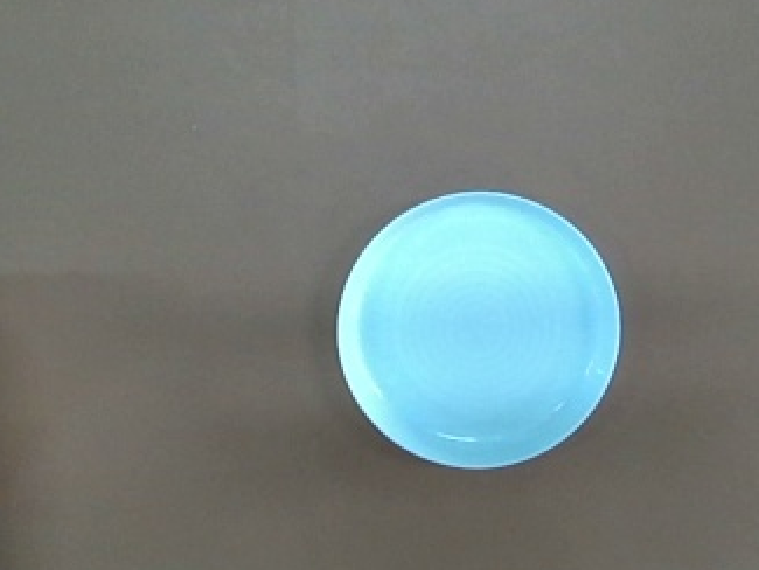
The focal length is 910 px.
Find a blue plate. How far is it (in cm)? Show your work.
Position in the image: (482, 304)
Edges: (380, 429), (576, 232)
Apparent size = sqrt((576 - 380)**2 + (429 - 232)**2) = 278 px
Real size ~ 18.2 cm
Depth = focal length * real size / apparent size = 910 * 18.2 / 278 = 59.6 cm
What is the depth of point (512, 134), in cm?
59.3
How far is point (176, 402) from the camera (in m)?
0.615
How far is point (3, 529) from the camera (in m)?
0.626
